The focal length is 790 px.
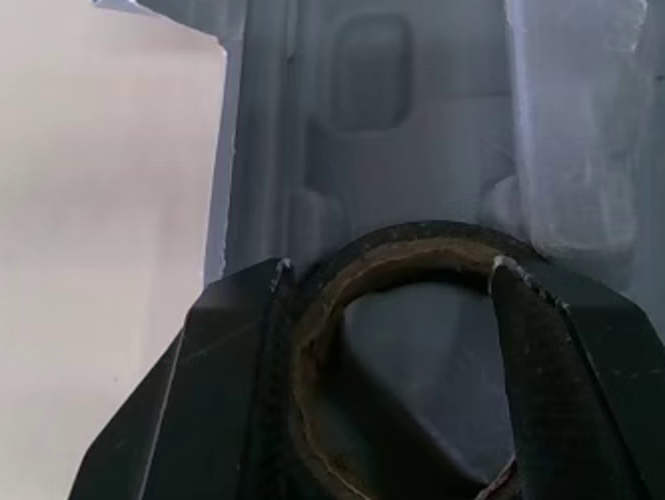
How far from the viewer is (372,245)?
109 millimetres

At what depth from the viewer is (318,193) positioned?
0.385 feet

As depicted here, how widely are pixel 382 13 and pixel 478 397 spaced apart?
0.065 metres

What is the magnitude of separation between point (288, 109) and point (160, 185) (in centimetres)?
2.7

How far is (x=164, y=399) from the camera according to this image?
0.069m

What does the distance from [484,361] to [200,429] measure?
4.9 centimetres

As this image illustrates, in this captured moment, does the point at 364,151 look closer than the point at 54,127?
Yes

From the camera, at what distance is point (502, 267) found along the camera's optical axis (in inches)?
3.89

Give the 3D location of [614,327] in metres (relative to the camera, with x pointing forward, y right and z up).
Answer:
(0.076, 0.027, -0.007)

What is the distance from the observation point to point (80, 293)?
5.02 inches

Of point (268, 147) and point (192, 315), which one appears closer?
point (192, 315)

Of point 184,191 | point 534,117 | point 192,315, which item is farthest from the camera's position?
point 184,191

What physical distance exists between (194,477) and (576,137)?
0.231 ft

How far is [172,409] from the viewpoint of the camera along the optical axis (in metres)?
0.068

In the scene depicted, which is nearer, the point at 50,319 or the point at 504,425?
the point at 504,425

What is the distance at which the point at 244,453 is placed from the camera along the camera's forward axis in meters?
0.064

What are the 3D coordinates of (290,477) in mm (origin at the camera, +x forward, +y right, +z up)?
(96, -5, -27)

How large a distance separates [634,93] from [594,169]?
0.015 metres

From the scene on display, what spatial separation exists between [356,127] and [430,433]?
4.8 centimetres

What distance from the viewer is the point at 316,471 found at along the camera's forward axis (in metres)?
0.096

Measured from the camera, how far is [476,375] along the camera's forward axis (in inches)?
4.07

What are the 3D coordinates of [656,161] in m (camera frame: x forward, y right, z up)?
(0.112, 0.046, 0.013)

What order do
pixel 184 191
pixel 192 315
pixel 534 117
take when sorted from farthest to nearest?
pixel 184 191, pixel 534 117, pixel 192 315
